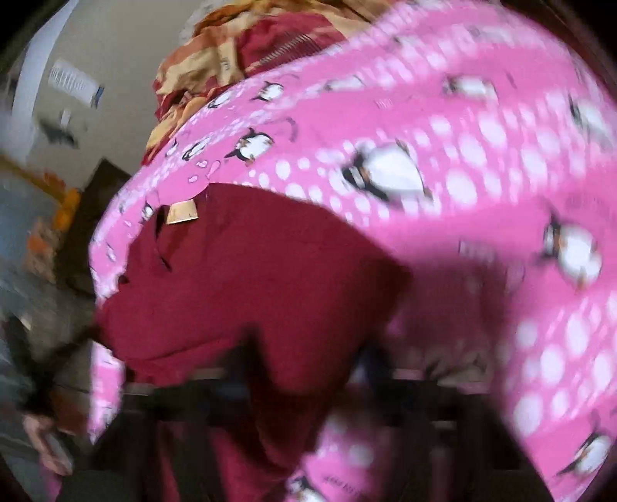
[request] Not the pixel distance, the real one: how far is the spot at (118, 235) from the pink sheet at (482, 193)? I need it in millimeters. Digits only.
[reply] 476
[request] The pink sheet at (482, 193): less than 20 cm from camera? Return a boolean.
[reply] True
